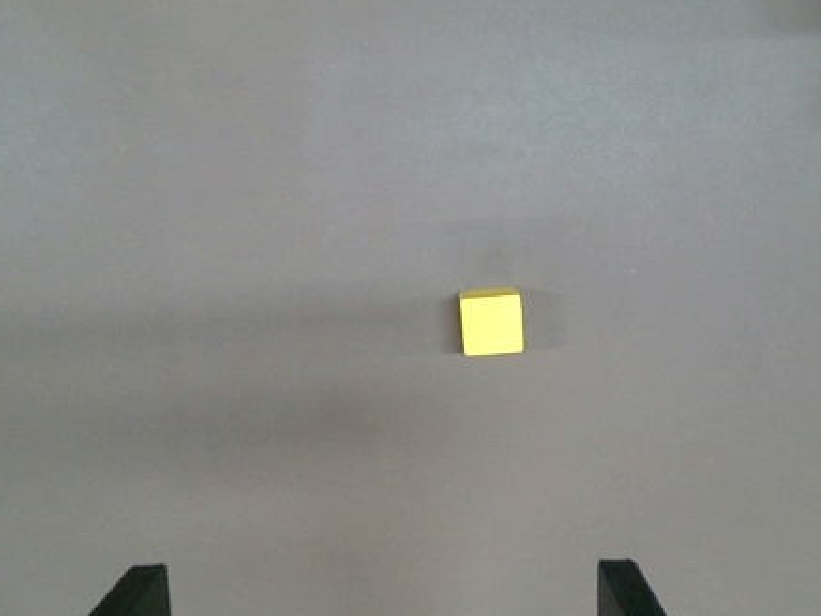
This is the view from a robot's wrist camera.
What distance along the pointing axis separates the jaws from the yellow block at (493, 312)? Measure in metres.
0.440 metres or so.
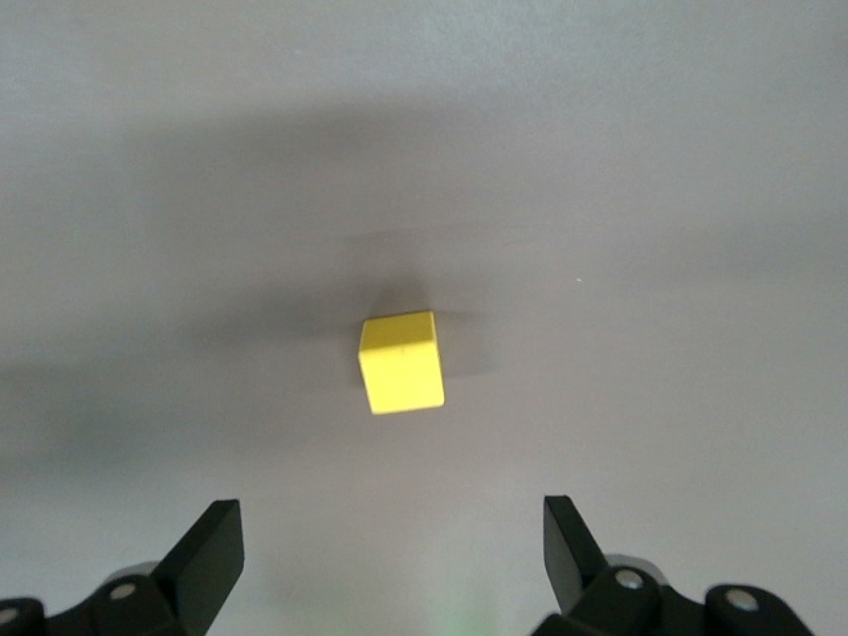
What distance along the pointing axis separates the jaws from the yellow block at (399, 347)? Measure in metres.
0.164 metres or so.
